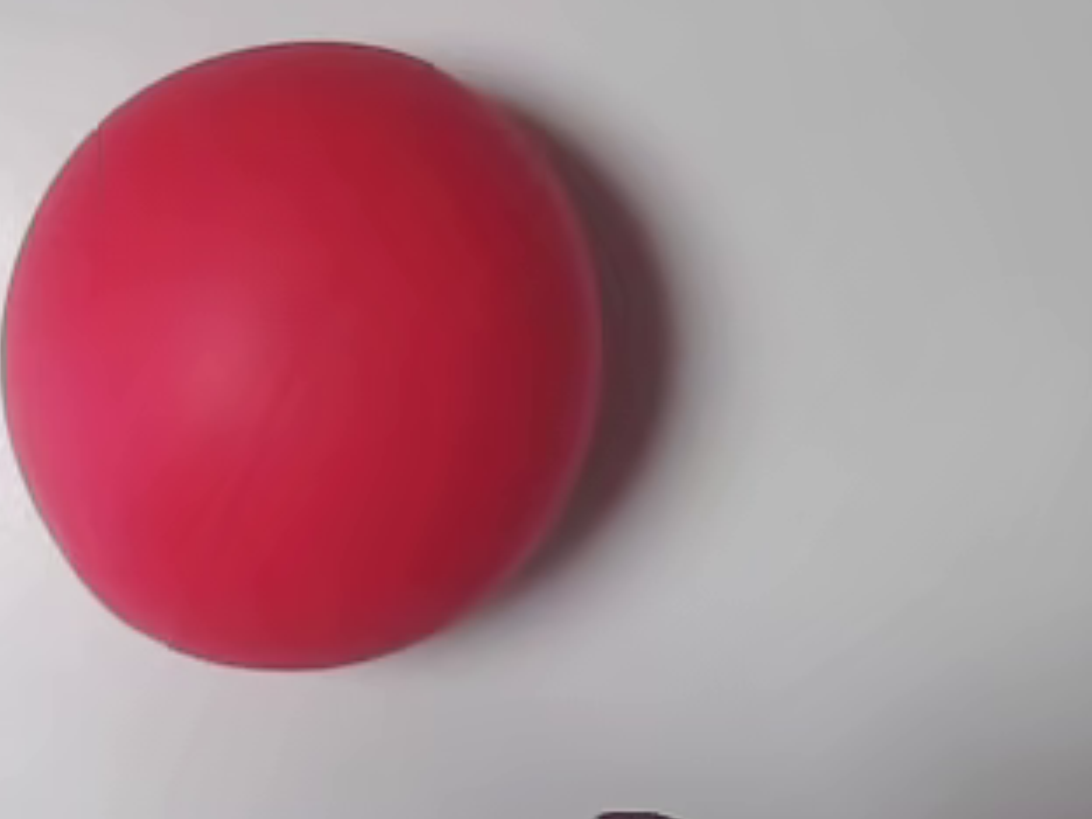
<question>How far does the camera sit from the red ball? Tell me briefly.</question>
<answer>161 millimeters.</answer>
<question>How wide must the gripper open to fit around the red ball? Tell me briefly.</question>
<answer>I'd say 55 millimeters.</answer>
